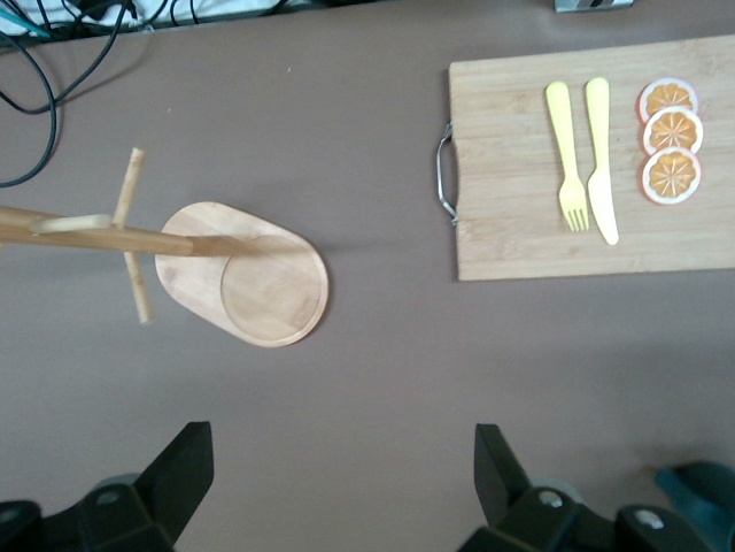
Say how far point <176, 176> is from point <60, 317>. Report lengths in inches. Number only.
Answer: 9.1
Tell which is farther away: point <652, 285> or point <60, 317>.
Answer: point <60, 317>
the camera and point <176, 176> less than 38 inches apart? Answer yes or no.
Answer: yes
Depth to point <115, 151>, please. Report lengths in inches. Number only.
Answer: 21.4
